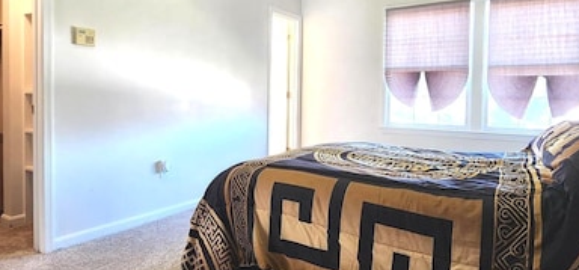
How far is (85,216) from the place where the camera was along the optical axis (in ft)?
9.76

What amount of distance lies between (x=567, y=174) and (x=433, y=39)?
3047 millimetres

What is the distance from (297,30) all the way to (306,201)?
3462 millimetres

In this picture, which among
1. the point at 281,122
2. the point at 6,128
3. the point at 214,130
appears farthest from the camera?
the point at 281,122

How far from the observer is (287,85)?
5278 mm

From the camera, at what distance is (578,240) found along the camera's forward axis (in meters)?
1.36

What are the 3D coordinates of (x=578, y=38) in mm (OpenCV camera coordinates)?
(2434, -818, 3633)

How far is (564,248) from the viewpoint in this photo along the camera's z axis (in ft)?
4.51

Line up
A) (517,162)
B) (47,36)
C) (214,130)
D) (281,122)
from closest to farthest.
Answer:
(517,162) < (47,36) < (214,130) < (281,122)

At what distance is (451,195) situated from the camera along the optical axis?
160 cm

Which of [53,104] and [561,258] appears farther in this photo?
[53,104]

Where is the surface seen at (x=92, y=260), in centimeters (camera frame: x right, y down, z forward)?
(-119, 75, 263)

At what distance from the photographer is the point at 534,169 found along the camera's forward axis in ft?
5.96

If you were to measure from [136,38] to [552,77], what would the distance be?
347 cm

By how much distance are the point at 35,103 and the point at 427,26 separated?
3.50m

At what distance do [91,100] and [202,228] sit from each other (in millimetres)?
1402

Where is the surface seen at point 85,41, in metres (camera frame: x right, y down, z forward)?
(-1.36, -0.62, 2.84)

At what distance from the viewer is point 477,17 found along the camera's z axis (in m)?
4.03

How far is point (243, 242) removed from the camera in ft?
6.73

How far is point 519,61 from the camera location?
388 centimetres

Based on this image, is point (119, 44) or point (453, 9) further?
point (453, 9)

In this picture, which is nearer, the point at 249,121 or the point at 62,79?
the point at 62,79

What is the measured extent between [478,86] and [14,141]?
13.1 ft
